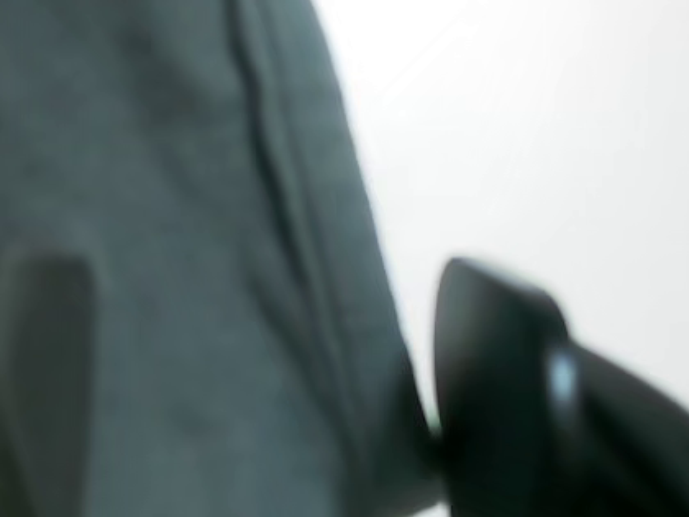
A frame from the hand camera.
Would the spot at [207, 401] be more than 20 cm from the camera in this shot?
No
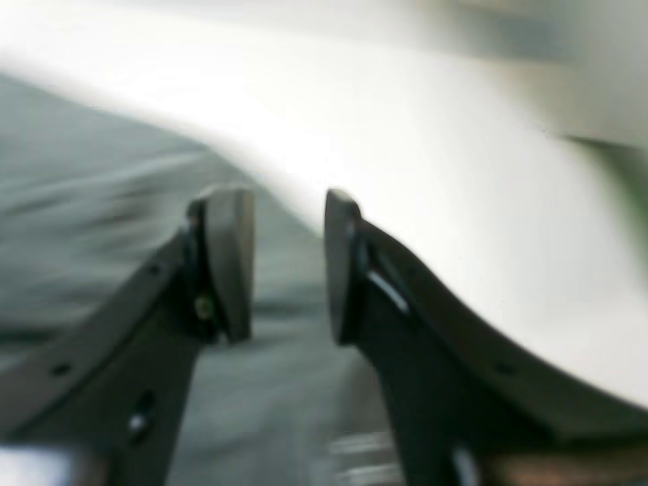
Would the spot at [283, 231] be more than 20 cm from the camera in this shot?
Yes
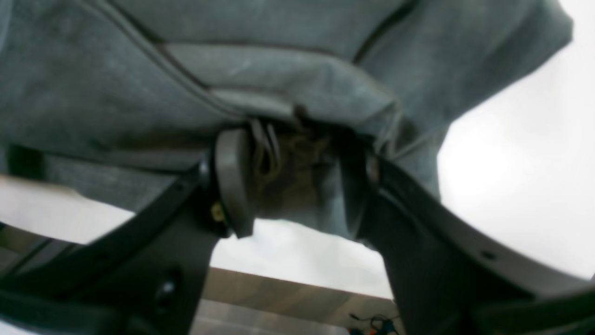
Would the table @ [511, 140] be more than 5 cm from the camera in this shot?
Yes
